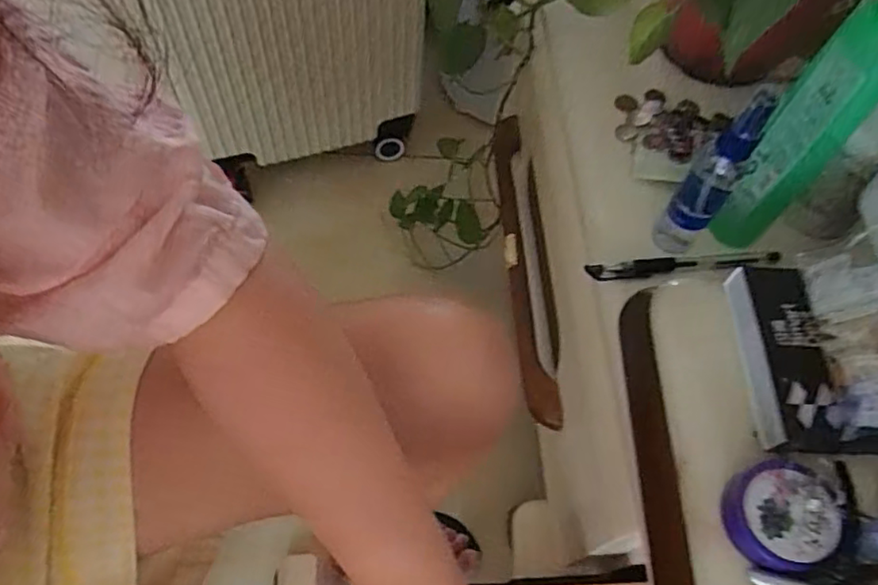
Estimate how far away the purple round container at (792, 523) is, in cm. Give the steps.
Edges: (720, 516), (848, 517)
Actual size across the line of sight ≈ 6.3 cm
Size in the image = √((848 - 720)² + (517 - 516)²) = 128 px
Focal length ≈ 610 px
Depth = focal length × actual size / size in the image = 610 × 6.3 / 128 = 30.0 cm
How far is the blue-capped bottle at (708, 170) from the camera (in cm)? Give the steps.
Edges: (766, 89), (667, 252)
Actual size across the line of sight ≈ 12.8 cm
Size in the image = √((766 - 667)² + (252 - 89)²) = 191 px
Depth = focal length × actual size / size in the image = 610 × 12.8 / 191 = 40.9 cm
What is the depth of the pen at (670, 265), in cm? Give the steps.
Edges: (587, 275), (782, 256)
Actual size across the line of sight ≈ 14.3 cm
Size in the image = √((782 - 587)² + (275 - 256)²) = 196 px
Depth = focal length × actual size / size in the image = 610 × 14.3 / 196 = 44.5 cm
